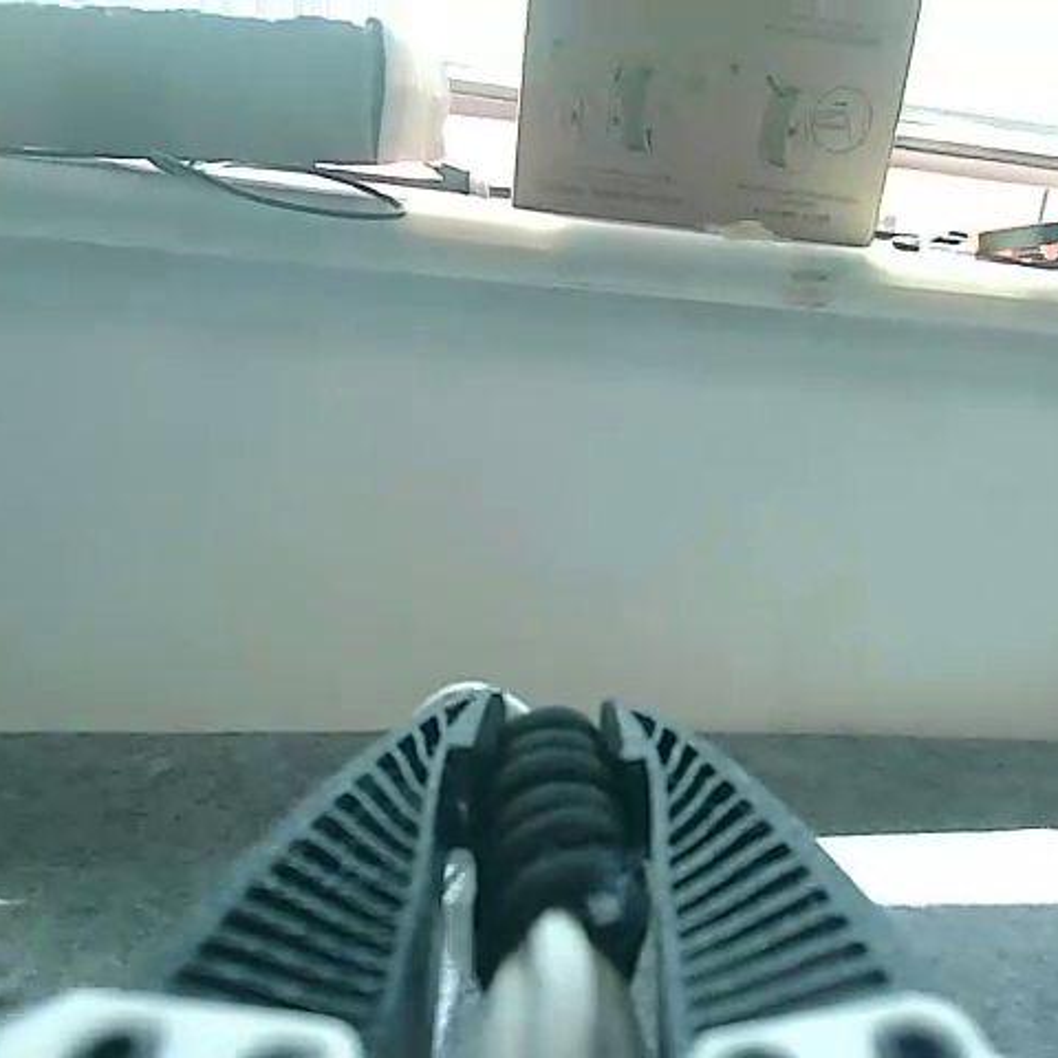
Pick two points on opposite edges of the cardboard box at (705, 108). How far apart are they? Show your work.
True span ≈ 7.4 cm
Edge pixels: (520, 93), (896, 124)
Span in the image = √((896 - 520)² + (124 - 93)²) = 377 px
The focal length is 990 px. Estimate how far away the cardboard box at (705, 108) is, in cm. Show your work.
Depth = focal length × true span / span in the image = 990 × 7.4 / 377 = 19.4 cm
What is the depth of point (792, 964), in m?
0.085
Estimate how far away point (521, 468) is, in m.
0.304
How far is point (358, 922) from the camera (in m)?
0.091
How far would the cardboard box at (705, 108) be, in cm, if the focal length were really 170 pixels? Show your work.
Depth = focal length × true span / span in the image = 170 × 7.4 / 377 = 3.3 cm
